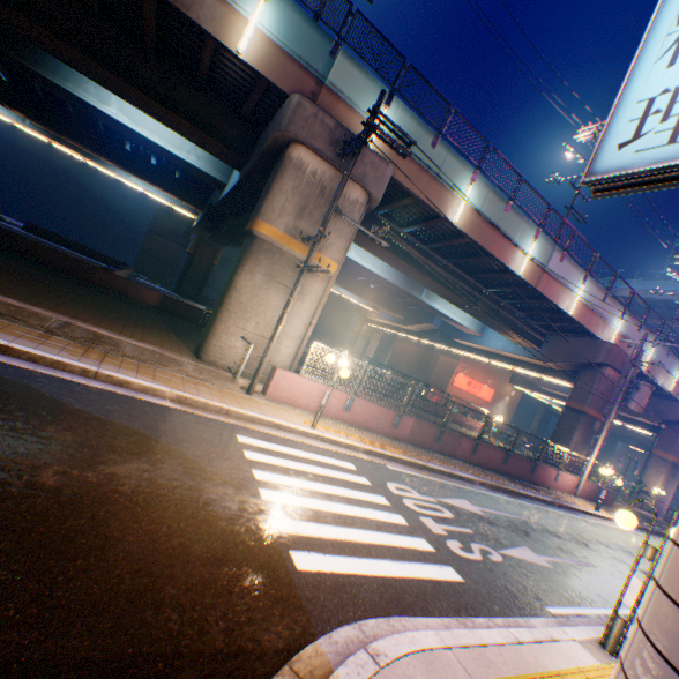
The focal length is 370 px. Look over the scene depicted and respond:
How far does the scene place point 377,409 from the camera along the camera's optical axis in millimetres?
13533

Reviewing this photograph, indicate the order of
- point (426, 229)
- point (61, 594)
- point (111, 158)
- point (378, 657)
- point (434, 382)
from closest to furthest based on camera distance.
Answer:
point (61, 594) < point (378, 657) < point (426, 229) < point (111, 158) < point (434, 382)

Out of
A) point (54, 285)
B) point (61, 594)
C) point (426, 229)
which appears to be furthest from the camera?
point (426, 229)

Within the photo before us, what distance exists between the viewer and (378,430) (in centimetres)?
1374

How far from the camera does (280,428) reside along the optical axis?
9699 mm

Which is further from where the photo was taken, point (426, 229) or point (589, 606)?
point (426, 229)

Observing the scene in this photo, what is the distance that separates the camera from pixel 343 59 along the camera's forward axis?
12.9 m

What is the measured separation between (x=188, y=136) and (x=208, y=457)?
1457cm

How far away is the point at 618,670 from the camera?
2.24m

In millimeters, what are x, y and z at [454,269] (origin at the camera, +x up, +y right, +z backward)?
(3916, 6488, -20591)

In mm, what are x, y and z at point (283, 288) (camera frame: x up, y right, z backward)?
(1760, -1898, -12762)

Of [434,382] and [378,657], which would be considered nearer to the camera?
[378,657]

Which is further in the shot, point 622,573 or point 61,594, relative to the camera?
point 622,573

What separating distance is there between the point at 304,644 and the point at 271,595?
24.2 inches

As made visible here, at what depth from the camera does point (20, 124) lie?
28925 millimetres

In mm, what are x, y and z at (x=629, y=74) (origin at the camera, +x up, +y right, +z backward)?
(3131, 3439, -4287)

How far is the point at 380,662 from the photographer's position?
3379 mm

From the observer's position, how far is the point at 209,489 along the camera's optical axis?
18.0 feet

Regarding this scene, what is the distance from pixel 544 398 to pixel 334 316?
38.8 m

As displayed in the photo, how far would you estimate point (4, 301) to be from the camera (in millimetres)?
8885

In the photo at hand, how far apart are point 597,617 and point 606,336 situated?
68.4 ft

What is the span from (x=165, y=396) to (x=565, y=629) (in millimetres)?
8398

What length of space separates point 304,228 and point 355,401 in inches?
246
